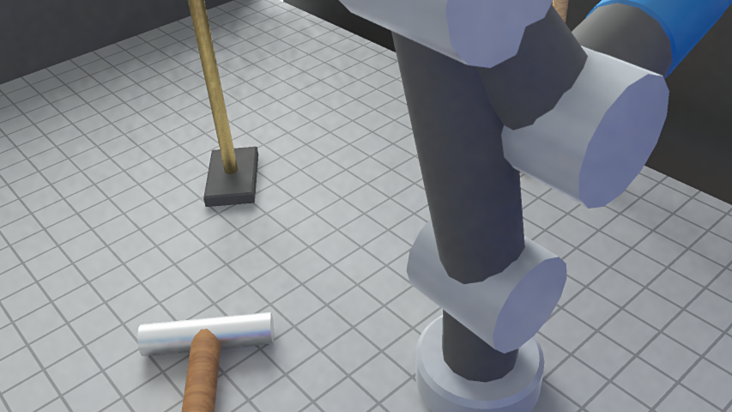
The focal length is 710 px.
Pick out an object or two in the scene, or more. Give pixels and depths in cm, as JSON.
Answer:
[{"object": "hammer", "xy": [204, 351], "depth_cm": 57.0}]

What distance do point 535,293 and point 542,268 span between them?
0.020 meters

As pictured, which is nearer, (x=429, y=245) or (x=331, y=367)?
(x=429, y=245)

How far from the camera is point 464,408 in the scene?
0.514m

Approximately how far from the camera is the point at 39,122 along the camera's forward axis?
0.914 m

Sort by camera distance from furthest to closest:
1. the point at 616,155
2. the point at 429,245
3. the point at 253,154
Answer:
the point at 253,154 > the point at 429,245 > the point at 616,155

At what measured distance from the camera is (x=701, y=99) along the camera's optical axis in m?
0.755

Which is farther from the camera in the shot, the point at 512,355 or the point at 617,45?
the point at 512,355

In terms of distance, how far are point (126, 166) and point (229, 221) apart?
0.174m

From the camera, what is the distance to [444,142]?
1.215 feet

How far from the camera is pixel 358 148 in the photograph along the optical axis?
0.830 m

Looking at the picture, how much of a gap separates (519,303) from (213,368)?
0.254m

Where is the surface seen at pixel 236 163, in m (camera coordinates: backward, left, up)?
(-0.777, 0.142, 0.047)

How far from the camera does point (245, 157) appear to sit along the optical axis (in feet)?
2.629

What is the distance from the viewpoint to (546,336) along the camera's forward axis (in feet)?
1.963

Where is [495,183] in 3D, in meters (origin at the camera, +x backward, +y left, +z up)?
(-0.393, -0.072, 0.013)

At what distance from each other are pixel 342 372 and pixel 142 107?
51.9cm

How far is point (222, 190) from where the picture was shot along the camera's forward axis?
0.754 meters
